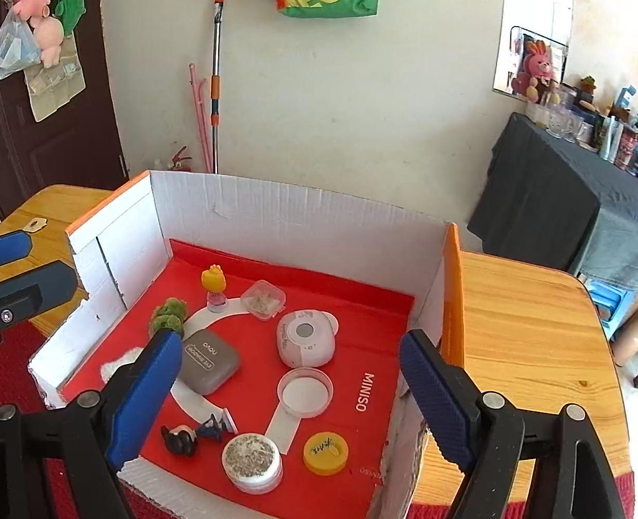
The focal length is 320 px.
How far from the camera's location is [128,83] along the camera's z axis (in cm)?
130.2

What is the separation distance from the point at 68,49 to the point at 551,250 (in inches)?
74.03

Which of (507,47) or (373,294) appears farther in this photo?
(507,47)

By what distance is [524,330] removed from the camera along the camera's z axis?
0.920ft

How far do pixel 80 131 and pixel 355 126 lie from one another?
1284 millimetres

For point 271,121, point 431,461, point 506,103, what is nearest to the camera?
point 431,461

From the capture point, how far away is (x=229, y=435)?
0.639 feet

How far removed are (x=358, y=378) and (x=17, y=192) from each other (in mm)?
1473

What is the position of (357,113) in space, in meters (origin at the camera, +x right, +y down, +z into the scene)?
(0.165, -0.586, 1.199)

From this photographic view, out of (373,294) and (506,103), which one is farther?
(506,103)

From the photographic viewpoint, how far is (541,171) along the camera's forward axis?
2.527ft

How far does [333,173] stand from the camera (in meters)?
1.399

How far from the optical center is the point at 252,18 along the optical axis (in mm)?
1009

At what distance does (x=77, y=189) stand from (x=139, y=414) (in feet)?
1.843

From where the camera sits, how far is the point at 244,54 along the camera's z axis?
3.682ft

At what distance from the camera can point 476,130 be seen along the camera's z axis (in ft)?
3.648

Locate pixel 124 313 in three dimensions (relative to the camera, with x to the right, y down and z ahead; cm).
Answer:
(-18.8, 5.5, 27.0)

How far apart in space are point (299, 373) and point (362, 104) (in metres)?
1.189

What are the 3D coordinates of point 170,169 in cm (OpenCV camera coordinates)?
(-80.3, -49.1, 157.7)

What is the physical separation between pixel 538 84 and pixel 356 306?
116.6 cm

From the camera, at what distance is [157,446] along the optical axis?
180mm

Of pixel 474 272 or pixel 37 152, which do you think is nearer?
pixel 474 272

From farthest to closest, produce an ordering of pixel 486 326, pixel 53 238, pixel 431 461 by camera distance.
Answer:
1. pixel 53 238
2. pixel 486 326
3. pixel 431 461
